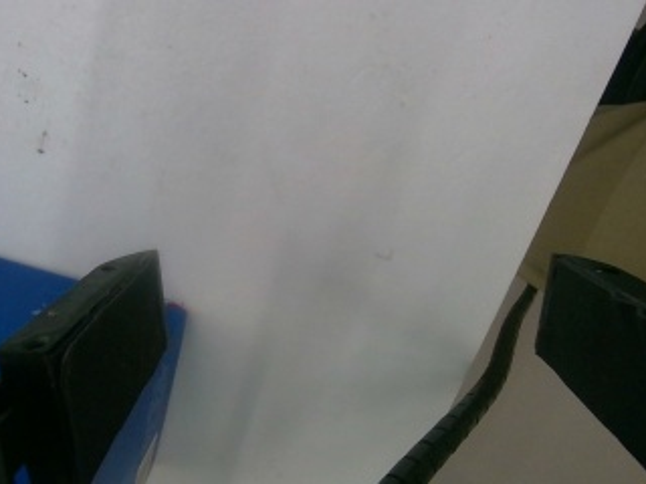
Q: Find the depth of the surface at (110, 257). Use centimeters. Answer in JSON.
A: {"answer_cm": 20.3}
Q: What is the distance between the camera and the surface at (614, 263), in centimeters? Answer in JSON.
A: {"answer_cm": 32.1}
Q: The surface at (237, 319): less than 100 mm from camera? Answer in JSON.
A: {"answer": false}
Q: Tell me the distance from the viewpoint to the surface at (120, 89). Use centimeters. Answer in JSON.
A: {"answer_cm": 18.2}
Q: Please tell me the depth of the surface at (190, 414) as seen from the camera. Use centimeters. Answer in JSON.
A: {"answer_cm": 22.7}
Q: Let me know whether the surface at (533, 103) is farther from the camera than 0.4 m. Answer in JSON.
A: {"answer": false}
